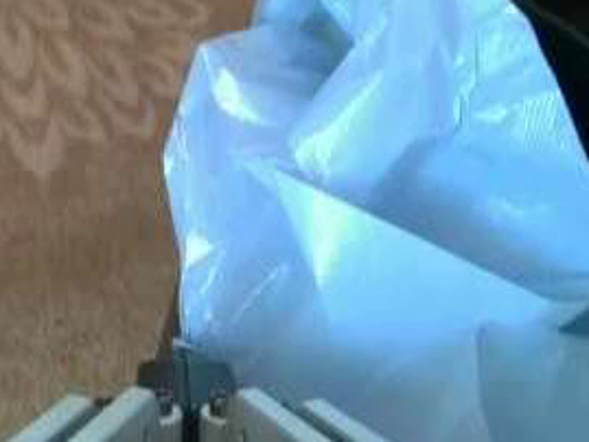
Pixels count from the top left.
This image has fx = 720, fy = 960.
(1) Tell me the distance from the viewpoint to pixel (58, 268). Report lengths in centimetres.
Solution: ~50.2 cm.
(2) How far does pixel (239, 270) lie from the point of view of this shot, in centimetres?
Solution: ~20.6 cm.
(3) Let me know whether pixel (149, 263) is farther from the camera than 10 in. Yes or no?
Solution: Yes.
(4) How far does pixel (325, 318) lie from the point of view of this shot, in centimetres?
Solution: ~19.0 cm.
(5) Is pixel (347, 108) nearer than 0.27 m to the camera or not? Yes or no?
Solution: Yes.
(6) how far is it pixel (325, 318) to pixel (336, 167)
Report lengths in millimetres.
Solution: ~34 mm.
